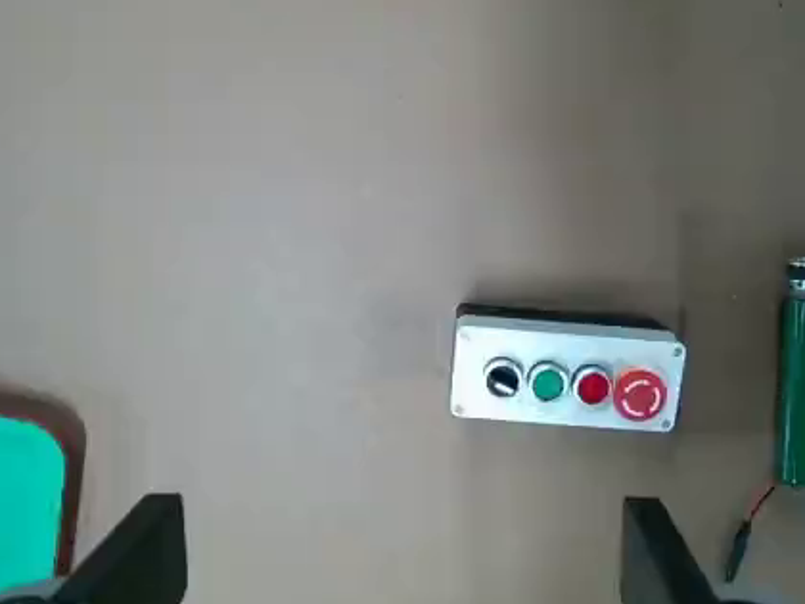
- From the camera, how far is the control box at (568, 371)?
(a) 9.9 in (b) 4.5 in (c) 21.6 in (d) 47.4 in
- (c) 21.6 in
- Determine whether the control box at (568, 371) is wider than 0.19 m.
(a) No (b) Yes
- (a) No
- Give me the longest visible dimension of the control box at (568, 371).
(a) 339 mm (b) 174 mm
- (b) 174 mm
